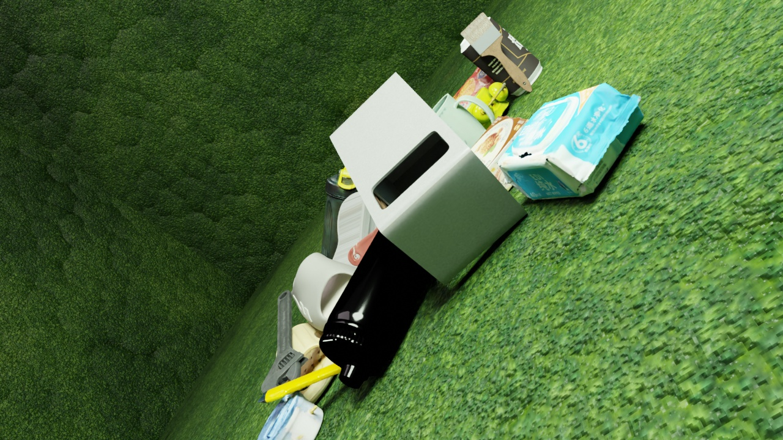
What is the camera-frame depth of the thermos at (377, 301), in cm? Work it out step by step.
Edge pixels: (410, 257), (340, 380)
Physical span parallel to the image plane ≈ 17.0 cm
Span in the image = √((410 − 340)² + (380 − 257)²) = 142 px
Focal length ≈ 560 px
Distance = focal length × physical span ÷ span in the image = 560 × 17.0 ÷ 142 = 67.0 cm
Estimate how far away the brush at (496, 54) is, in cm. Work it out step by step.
Edge pixels: (461, 32), (532, 90)
Physical span parallel to the image plane ≈ 14.3 cm
Span in the image = √((532 − 461)² + (90 − 32)²) = 92 px
Distance = focal length × physical span ÷ span in the image = 560 × 14.3 ÷ 92 = 87.0 cm
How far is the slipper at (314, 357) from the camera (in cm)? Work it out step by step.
Edge pixels: (303, 323), (317, 400)
Physical span parallel to the image plane ≈ 12.4 cm
Span in the image = √((317 − 303)² + (400 − 323)²) = 78 px
Distance = focal length × physical span ÷ span in the image = 560 × 12.4 ÷ 78 = 89.0 cm
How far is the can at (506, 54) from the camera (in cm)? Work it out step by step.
Edge pixels: (461, 31), (531, 91)
Physical span parallel to the image plane ≈ 15.2 cm
Span in the image = √((531 − 461)² + (91 − 31)²) = 92 px
Distance = focal length × physical span ÷ span in the image = 560 × 15.2 ÷ 92 = 92.5 cm
